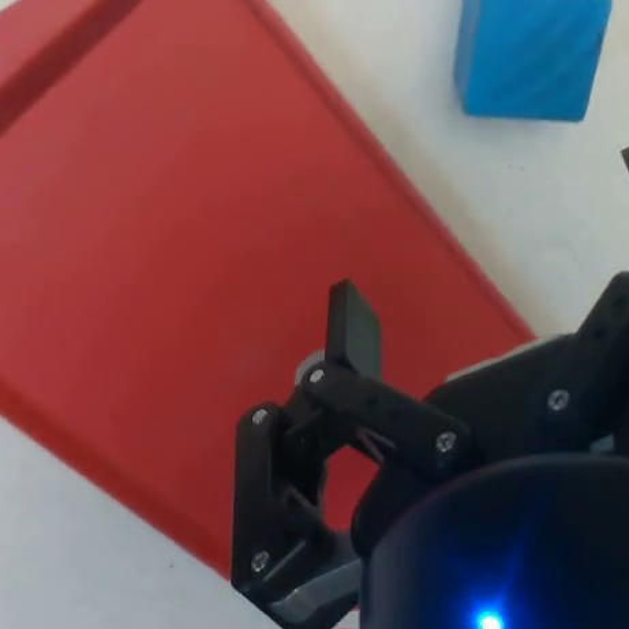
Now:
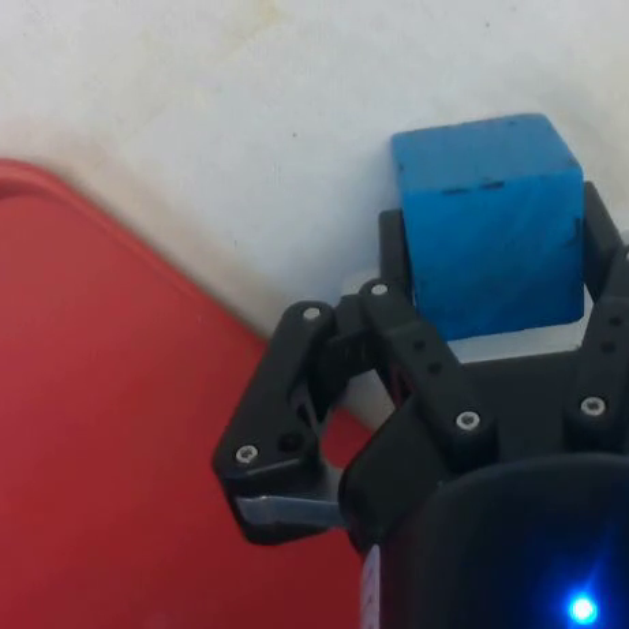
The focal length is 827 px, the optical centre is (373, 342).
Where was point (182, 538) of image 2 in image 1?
[268, 285]
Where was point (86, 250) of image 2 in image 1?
[232, 26]
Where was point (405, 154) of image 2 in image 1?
out of view
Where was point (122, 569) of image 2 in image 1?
[219, 305]
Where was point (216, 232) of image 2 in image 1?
[330, 24]
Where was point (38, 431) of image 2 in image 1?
[175, 176]
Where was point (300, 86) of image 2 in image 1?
out of view
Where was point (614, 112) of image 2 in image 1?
out of view
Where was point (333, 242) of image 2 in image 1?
[418, 44]
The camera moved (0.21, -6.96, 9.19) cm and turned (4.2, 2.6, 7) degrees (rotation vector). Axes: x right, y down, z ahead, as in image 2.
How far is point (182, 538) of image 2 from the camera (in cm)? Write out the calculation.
In image 1: (268, 285)
Lens distortion: small
Corrected for the turn = (268, 285) rotated by (-4.2, -2.6, -7) degrees = (227, 361)
Disparity in y = 361 - 538 = -177 px
Pixels from centre = 361 - 342 = 19 px
Depth = (focal length × move down - pixels from centre × move ahead) / disparity = (827 × (-6.96) - 19 × 9.19) / (-177) = (-5755.92 - 174.61) / (-177) = -5930.53 / (-177) = 33.5 cm
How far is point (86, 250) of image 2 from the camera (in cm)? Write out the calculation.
In image 1: (232, 26)
Lens distortion: small
Corrected for the turn = (232, 26) rotated by (-4.2, -2.6, -7) degrees = (164, 112)
Disparity in y = 112 - 250 = -138 px
Pixels from centre = 112 - 342 = -230 px
Depth = (focal length × move down - pixels from centre × move ahead) / disparity = (827 × (-6.96) - (-230) × 9.19) / (-138) = (-5755.92 - (-2113.7)) / (-138) = -3642.22 / (-138) = 26.4 cm
